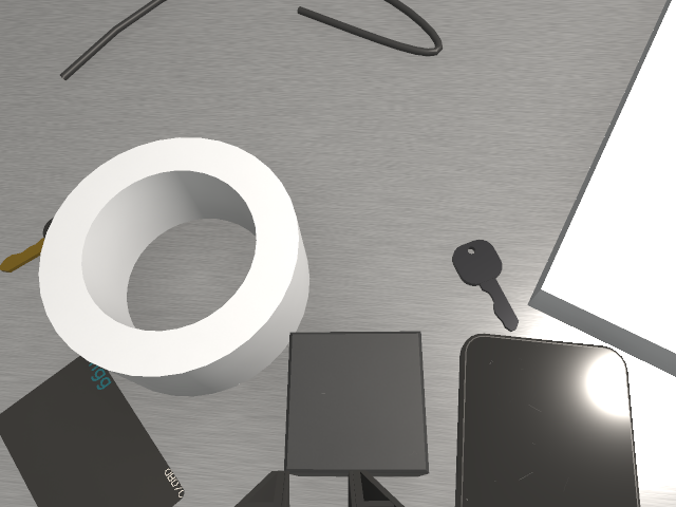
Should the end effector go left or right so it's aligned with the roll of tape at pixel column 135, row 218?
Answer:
left
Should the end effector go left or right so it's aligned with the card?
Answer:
left
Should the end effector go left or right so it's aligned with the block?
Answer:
right
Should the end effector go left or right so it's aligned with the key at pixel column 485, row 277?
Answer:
right
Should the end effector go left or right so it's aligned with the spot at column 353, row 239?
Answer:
right
